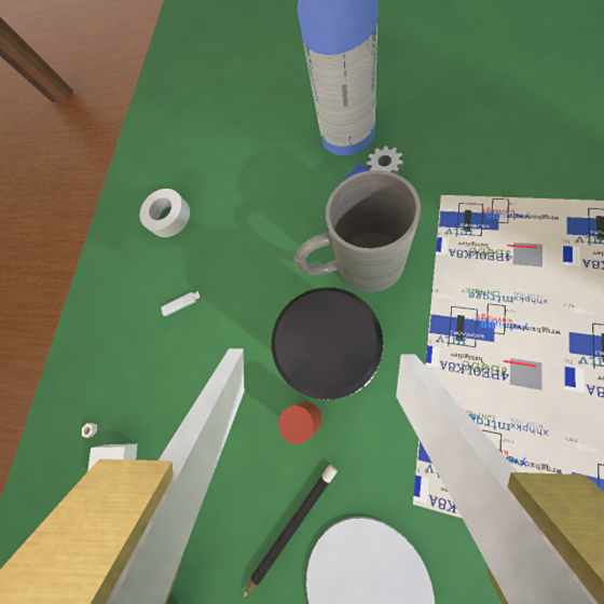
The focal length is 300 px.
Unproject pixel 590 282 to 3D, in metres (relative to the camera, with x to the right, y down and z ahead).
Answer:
(0.258, -0.018, 0.266)

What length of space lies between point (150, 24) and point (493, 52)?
8.664 ft

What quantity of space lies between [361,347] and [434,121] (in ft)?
1.008

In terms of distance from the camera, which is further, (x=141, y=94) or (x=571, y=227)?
(x=141, y=94)

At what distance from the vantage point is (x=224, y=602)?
0.260 metres

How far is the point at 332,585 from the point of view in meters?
0.243

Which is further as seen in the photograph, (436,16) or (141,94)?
(141,94)

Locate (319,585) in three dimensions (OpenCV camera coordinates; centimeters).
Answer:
(1.5, 23.4, 24.5)

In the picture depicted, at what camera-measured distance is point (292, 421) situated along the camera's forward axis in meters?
0.242

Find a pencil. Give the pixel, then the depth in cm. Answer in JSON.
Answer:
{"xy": [291, 527], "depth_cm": 25.7}

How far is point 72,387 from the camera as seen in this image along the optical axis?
0.351 metres

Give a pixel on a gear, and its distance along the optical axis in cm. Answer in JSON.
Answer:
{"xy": [385, 160], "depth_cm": 33.2}

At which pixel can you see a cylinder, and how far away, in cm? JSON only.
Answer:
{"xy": [299, 422], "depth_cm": 24.1}

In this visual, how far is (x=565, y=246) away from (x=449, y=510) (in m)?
0.258

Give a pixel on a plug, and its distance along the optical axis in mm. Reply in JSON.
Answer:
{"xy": [180, 303], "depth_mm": 344}

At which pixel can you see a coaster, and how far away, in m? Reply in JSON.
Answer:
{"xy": [366, 566], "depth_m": 0.242}

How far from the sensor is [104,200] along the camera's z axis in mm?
422

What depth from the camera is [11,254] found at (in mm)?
1720

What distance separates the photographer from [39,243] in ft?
5.560

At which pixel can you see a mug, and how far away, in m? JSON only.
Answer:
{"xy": [367, 223], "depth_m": 0.301}

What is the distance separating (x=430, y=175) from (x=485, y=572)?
0.360 m

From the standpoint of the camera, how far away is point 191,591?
268 millimetres

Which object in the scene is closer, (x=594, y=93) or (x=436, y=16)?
(x=594, y=93)
